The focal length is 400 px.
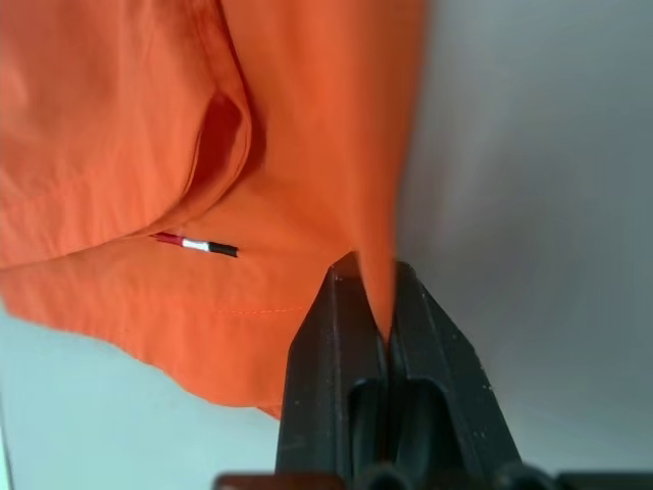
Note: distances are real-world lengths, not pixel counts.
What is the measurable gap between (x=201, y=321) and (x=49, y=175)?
92 mm

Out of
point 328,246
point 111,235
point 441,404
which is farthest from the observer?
point 111,235

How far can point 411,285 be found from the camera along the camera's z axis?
7.4cm

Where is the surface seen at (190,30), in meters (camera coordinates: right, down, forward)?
(-0.036, -0.057, 0.106)

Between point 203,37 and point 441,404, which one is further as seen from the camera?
point 203,37

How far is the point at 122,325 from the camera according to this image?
160mm

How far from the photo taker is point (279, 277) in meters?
0.118

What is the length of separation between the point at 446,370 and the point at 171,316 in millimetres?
110

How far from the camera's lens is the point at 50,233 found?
0.166 m

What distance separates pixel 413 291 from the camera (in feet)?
0.238

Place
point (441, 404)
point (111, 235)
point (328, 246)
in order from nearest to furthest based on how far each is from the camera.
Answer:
point (441, 404) → point (328, 246) → point (111, 235)

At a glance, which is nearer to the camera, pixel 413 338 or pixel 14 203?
pixel 413 338

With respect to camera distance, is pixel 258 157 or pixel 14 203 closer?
pixel 258 157

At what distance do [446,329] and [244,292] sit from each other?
7.3 centimetres

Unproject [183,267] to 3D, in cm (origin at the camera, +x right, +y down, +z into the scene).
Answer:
(-4.8, 0.8, 13.8)

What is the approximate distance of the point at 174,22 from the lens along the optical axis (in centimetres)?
10.6

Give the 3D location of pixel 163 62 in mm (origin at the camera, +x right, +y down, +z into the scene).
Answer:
(-45, -51, 112)

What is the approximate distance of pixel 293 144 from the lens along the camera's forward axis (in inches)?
4.20

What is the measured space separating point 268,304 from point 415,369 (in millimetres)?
67

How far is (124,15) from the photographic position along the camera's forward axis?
0.120m

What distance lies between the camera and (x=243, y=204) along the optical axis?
0.118 metres
